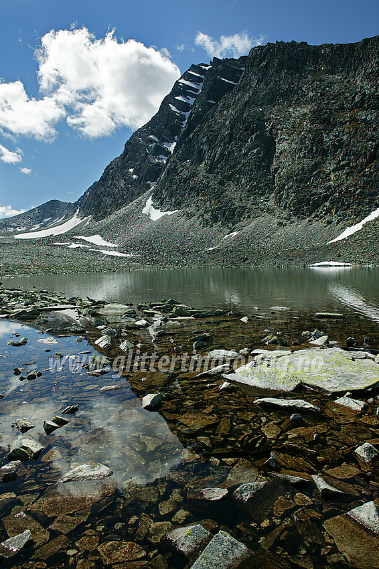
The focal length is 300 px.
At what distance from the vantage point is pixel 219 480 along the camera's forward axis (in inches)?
147

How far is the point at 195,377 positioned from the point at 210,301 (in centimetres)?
1380

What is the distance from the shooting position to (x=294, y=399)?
569cm

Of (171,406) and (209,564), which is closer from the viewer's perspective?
(209,564)

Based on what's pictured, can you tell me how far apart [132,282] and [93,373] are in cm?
3366

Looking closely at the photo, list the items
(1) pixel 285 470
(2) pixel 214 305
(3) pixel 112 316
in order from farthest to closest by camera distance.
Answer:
1. (2) pixel 214 305
2. (3) pixel 112 316
3. (1) pixel 285 470

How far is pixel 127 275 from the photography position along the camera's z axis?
58.0m

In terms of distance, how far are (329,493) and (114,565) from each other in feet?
7.96

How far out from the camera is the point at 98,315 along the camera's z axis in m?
16.0

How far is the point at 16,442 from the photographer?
4.54 m

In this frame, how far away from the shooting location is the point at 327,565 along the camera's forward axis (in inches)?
103

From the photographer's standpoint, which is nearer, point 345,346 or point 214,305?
point 345,346

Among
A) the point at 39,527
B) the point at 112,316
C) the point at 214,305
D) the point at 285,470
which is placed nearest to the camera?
the point at 39,527

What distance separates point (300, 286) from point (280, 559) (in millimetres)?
29784

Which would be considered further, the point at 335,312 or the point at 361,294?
the point at 361,294

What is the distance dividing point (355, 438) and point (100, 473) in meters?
3.80

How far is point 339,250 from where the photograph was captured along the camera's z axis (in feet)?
241

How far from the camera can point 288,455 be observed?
423 centimetres

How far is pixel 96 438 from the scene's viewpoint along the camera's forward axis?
477 centimetres

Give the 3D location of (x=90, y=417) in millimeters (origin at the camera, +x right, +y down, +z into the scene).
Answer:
(-1820, 2433, 5406)

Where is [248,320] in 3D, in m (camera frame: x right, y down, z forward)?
(2.78, 1.71, 13.88)

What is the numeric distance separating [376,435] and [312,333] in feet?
22.1

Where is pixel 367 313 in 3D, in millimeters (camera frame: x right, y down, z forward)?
(9121, 1489, 15094)
